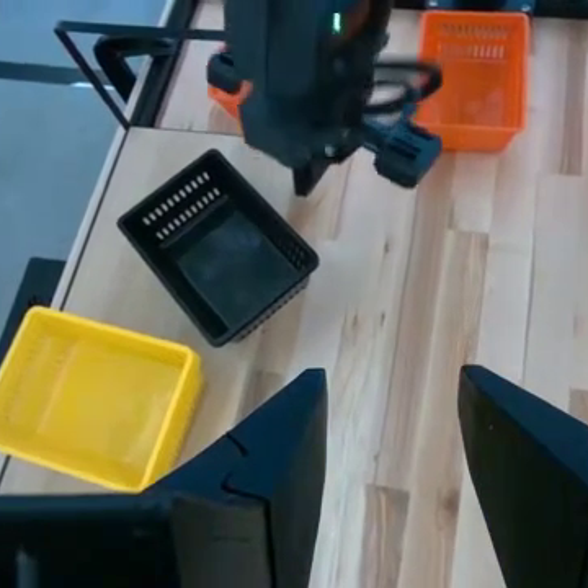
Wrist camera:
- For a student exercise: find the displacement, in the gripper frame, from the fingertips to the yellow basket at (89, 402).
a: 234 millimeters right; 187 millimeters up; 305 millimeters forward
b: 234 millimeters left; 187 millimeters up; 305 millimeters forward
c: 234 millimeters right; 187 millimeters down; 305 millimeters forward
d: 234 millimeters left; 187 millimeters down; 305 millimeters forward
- d
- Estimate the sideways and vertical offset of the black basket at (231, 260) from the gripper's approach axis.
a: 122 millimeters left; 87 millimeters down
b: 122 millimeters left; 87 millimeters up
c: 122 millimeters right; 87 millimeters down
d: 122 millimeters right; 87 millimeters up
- a
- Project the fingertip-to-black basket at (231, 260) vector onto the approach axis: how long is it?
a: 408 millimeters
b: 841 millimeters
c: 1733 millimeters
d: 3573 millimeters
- a
